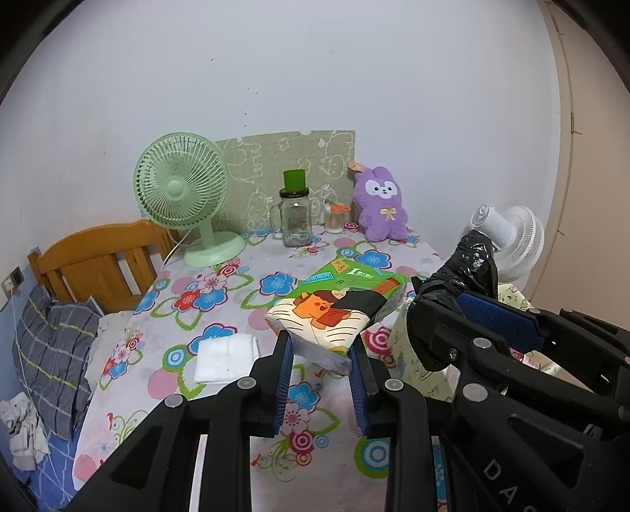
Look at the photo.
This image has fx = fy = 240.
> Give me the depth of the point at 262,284. Use meters.
Approximately 0.478 meters.
> the depth at the point at 221,212 in meters?
Approximately 0.667 meters.
> The point at 204,159 is how far from the camera in meters?
Approximately 0.394 meters.
> how far is it the point at 297,399 to the point at 464,272
Use meters.
Approximately 0.239 meters.
> What's the distance from my viewpoint to the point at 246,77 in meters?
Approximately 0.463 meters.
> Is the point at 184,219 set back farther from the camera than the point at 297,399? Write 1 for yes and 0 for no.
1
> distance from camera to the point at 464,272 in meters?
Approximately 0.126 meters.
> Please give distance of the point at 246,77 from the point at 204,159. Use meters.
Approximately 0.310 meters.
